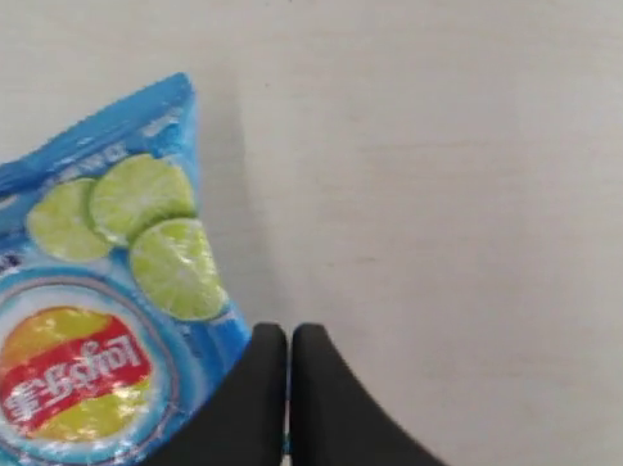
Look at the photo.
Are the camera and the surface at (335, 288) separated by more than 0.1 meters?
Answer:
yes
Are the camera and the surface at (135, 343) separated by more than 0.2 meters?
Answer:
no
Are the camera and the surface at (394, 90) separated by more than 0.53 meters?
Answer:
no
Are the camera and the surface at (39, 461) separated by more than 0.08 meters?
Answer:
yes
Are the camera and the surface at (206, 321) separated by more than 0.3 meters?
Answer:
no
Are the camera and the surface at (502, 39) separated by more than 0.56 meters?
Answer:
no
